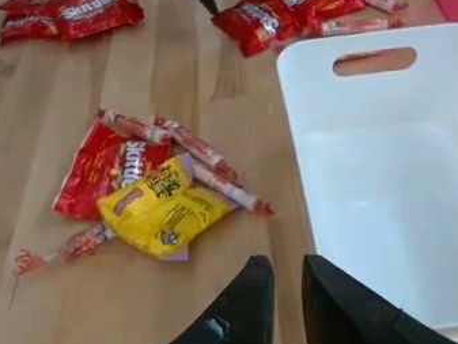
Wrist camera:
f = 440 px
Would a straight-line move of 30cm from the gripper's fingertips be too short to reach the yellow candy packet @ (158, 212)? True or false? False
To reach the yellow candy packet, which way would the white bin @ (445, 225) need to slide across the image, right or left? Left
